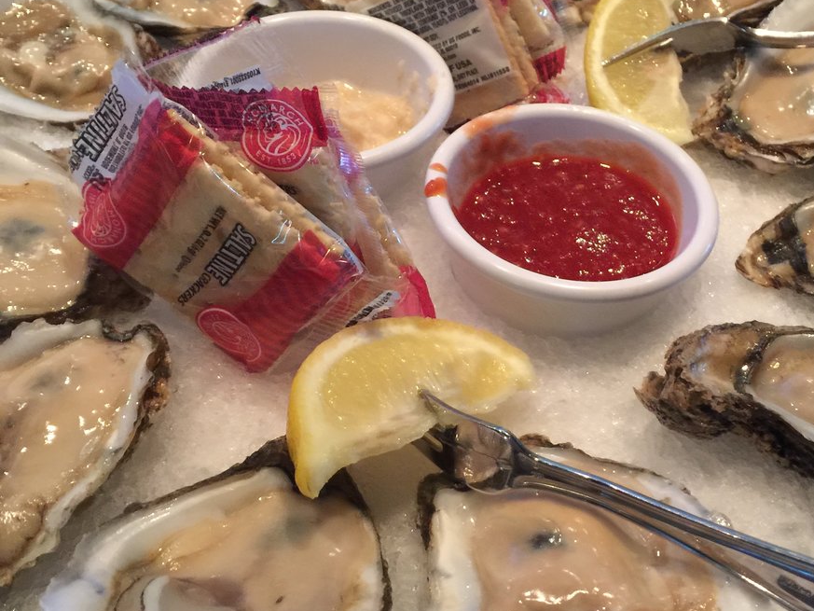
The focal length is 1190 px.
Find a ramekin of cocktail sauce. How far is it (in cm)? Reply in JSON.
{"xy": [567, 215], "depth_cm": 30.2}
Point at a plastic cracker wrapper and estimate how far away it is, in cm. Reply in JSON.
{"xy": [213, 229], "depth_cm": 26.0}
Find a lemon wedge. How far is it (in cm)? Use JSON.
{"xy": [390, 388], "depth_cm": 25.7}
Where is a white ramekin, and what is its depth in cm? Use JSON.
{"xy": [547, 291], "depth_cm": 27.6}
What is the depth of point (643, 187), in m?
0.308
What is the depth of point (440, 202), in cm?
29.1
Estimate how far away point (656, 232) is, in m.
0.299
